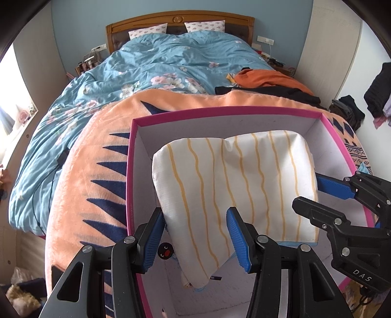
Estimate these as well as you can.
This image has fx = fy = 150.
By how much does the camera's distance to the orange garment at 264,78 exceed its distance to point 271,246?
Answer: 49.8cm
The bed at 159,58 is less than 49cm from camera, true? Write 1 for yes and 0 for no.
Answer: 0
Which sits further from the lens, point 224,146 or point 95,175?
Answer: point 95,175
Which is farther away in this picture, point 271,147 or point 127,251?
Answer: point 271,147
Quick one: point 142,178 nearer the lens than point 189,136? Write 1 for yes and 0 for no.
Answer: 1
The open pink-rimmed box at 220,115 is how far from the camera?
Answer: 16.9cm
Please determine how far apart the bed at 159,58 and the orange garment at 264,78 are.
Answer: 63.2cm
